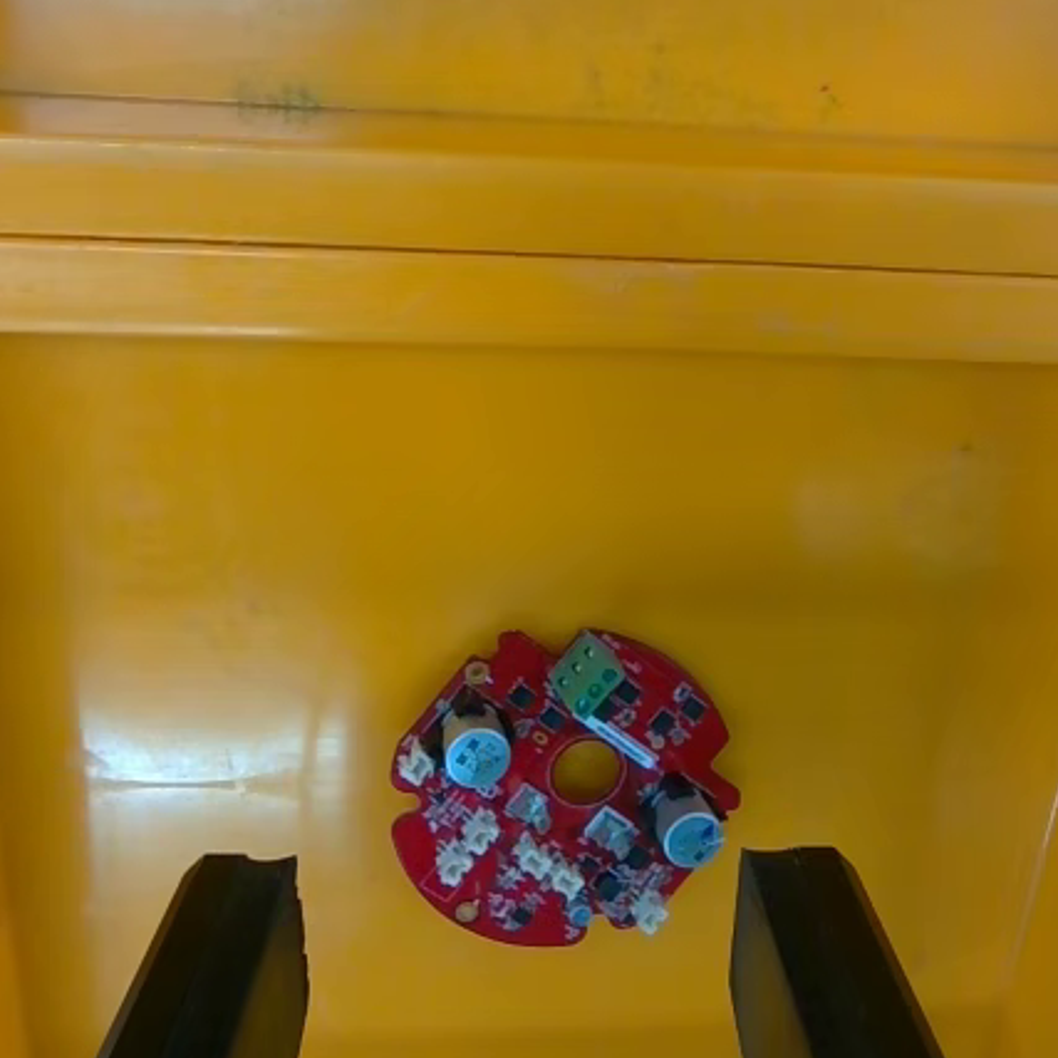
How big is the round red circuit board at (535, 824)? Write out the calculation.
Actual span: about 9.0 cm
Edges: (457, 923), (668, 660)
Span in pixels = sqrt((668 - 457)^2 + (923 - 660)^2) = 337 px
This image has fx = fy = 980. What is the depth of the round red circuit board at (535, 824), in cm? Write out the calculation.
Depth = focal length * actual span / span in pixels = 980 * 9.0 / 337 = 26.2 cm
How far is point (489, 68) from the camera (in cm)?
20.7
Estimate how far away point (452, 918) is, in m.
0.26
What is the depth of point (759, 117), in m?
0.21
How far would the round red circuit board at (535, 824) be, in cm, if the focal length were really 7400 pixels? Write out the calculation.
Depth = focal length * actual span / span in pixels = 7400 * 9.0 / 337 = 197.6 cm
